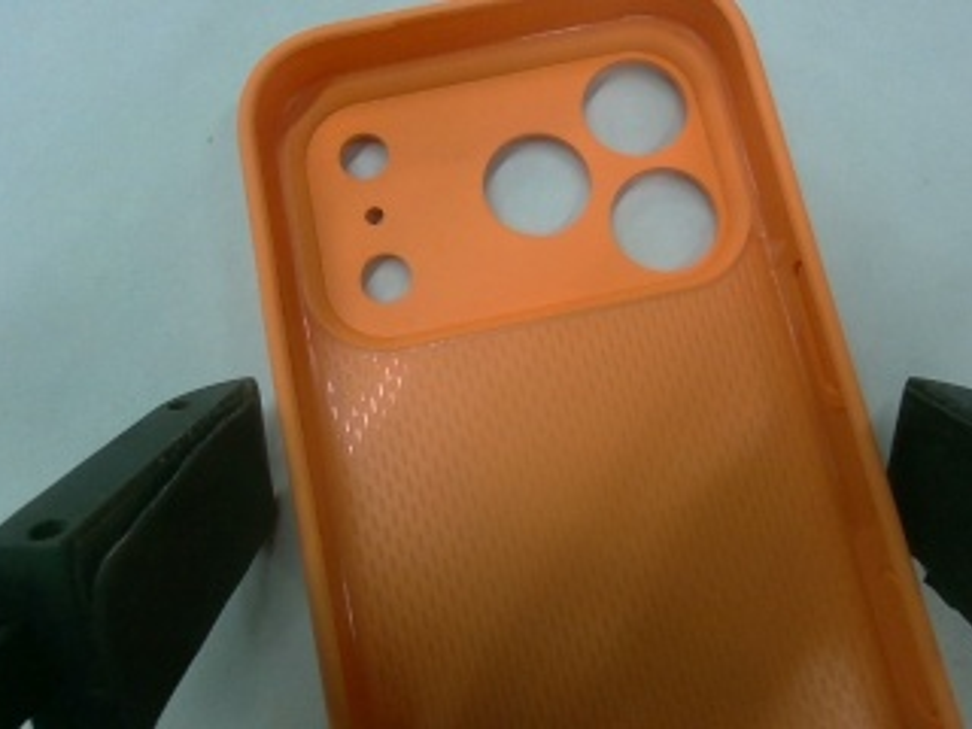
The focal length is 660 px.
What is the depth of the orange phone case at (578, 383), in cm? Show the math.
True size: about 7.3 cm
Edges: (286, 431), (844, 341)
Size in pixels = sqrt((844 - 286)^2 + (431 - 341)^2) = 565 px
Depth = focal length * true size / size in pixels = 660 * 7.3 / 565 = 8.5 cm
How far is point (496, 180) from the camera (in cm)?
10.6
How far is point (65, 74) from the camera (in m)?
0.11
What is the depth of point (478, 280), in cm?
10.1
